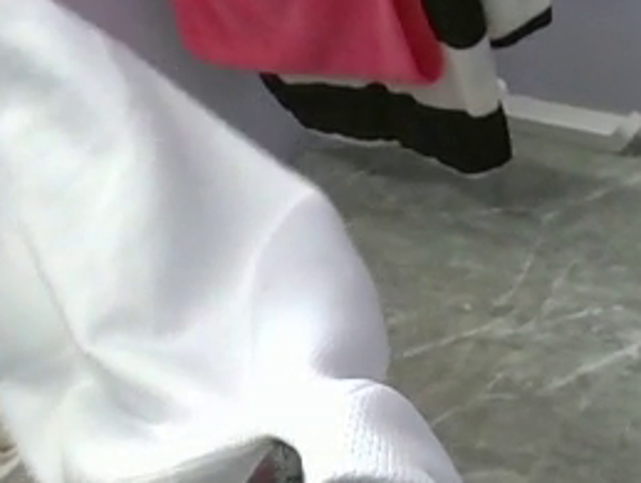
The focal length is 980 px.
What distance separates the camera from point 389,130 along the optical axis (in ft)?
2.800

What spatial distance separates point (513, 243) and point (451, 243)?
0.187ft

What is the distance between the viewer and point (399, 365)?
75.0cm

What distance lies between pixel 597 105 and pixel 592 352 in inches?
12.81

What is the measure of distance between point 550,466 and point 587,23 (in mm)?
434

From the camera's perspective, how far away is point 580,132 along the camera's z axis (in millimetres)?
876

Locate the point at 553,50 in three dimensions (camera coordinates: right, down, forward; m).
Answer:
(0.219, -0.177, 0.928)

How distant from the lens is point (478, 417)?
67.7cm

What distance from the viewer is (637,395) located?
641 millimetres

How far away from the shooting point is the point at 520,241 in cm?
81.1

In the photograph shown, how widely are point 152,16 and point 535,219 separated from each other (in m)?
0.422

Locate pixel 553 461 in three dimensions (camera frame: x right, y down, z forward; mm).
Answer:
(153, 145, 623)

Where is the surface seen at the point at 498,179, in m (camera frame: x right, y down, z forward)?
(0.162, -0.055, 0.891)

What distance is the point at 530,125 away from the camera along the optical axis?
0.920 m

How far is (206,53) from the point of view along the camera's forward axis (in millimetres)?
911

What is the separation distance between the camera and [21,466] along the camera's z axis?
0.697 m
